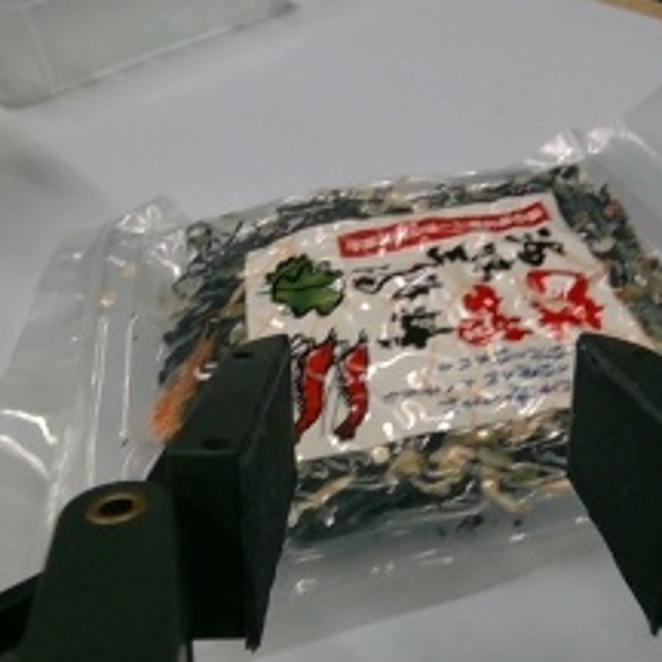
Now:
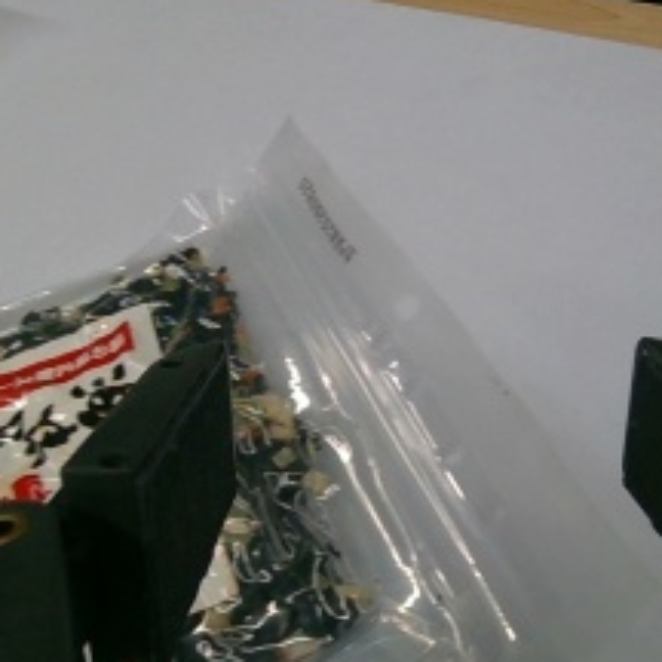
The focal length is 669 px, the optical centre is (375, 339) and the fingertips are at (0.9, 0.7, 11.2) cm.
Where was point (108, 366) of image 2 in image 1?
[532, 228]
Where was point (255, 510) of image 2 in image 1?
out of view
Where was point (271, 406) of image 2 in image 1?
out of view
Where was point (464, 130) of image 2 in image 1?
out of view
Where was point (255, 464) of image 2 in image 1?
out of view
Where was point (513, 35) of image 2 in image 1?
out of view
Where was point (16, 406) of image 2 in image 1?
[458, 239]
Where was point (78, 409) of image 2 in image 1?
[515, 249]
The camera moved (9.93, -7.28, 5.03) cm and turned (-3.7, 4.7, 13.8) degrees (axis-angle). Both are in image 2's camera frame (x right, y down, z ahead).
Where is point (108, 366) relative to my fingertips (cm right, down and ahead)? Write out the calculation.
Match in image 1: (532, 228)
Lens distortion: small
Corrected for the turn = (532, 228) rotated by (3.7, -4.7, -13.8) degrees = (441, 157)
Disparity in x = 441 - 108 = 333 px
Pixels from centre = 441 - 375 = 66 px
Depth = (focal length * move right - pixels from centre * move ahead) / disparity = (669 * 9.93 - 66 * 5.03) / 333 = (6643.17 - 331.98) / 333 = 6311.19 / 333 = 19.0 cm
Right of the camera = (x - centre x) * depth / focal length = (108 - 375) * 19.0 / 669 = -7.6 cm
Down from the camera = (y - centre y) * depth / focal length = (366 - 339) * 19.0 / 669 = 0.8 cm
From the fingertips = (right, down, depth) - fingertips = (-7.6, 0.8, 19.0) - (0.9, 0.7, 11.2) = (-8.5, 0.1, 7.8) cm
Between the fingers? no
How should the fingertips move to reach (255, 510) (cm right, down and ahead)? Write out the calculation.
Match in image 1: out of view, so can't triangulate
Depth by eye: about 15.7 cm
Right of the camera = (x - centre x) * depth / focal length = (255 - 375) * 15.7 / 669 = -2.8 cm
Down from the camera = (y - centre y) * depth / focal length = (510 - 339) * 15.7 / 669 = 4.0 cm
From the fingertips = (right, down, depth) - fingertips = (-2.8, 4.0, 15.7) - (0.9, 0.7, 11.2) = (-3.7, 3.3, 4.5) cm
Between the fingers? no
